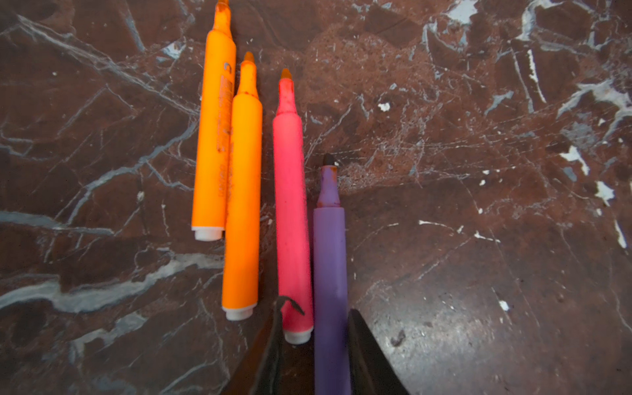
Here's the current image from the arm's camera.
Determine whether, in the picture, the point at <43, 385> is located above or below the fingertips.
below
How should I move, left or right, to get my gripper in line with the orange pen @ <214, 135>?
left
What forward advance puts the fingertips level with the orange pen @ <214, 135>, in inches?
1.8 inches
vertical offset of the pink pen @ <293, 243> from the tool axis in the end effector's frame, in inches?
1.0 inches up
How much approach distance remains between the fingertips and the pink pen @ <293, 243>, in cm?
1.9 centimeters
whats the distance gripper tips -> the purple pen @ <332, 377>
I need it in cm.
2.1 centimeters
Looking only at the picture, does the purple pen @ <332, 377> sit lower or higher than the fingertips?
lower
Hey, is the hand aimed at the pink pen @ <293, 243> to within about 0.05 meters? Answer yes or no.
yes
